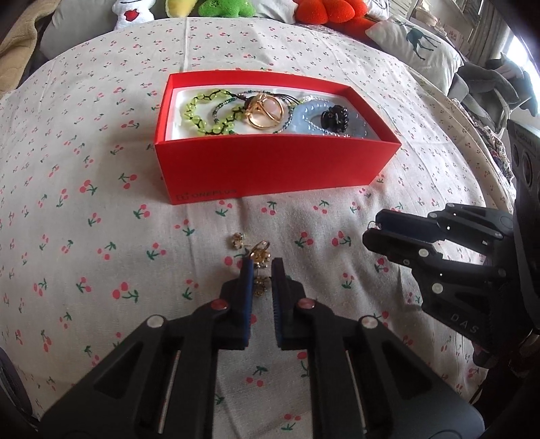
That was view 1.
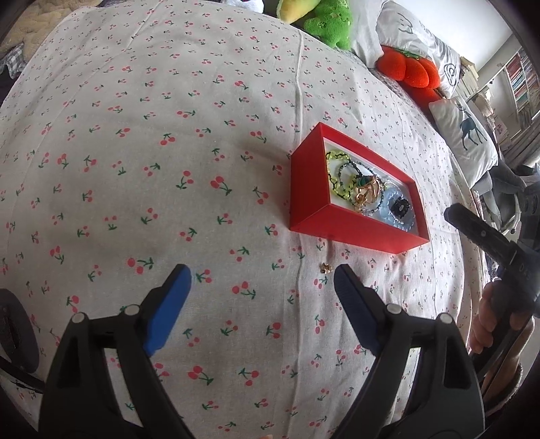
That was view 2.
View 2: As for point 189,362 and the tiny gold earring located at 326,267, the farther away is the tiny gold earring located at 326,267.
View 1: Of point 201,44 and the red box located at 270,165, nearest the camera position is the red box located at 270,165.
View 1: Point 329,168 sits 14.1 centimeters from the camera.
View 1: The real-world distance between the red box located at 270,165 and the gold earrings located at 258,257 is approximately 5.7 centimeters.
